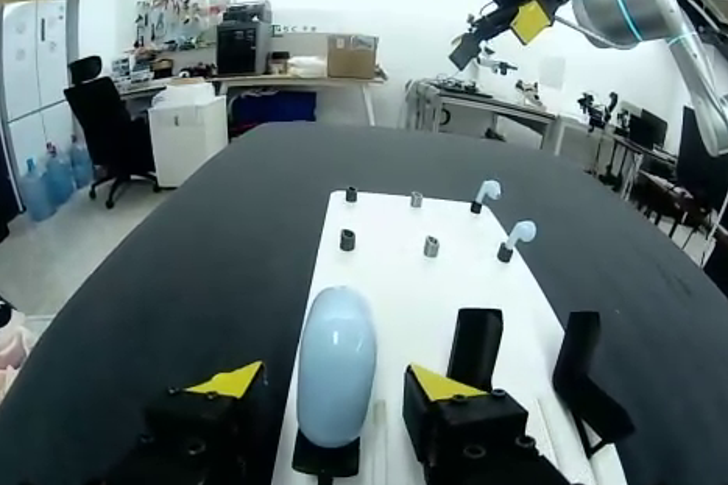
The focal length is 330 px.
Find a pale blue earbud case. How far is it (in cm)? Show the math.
Pixel: (334, 350)
Endpoints: (298, 367), (376, 367)
Size in the image = 376 − 298 = 78 px
Physical size ≈ 2.2 cm
Distance = focal length × physical size / size in the image = 330 × 2.2 / 78 = 9.3 cm
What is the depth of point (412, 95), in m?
2.621
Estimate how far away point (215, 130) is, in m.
2.055
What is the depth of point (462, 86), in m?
2.111
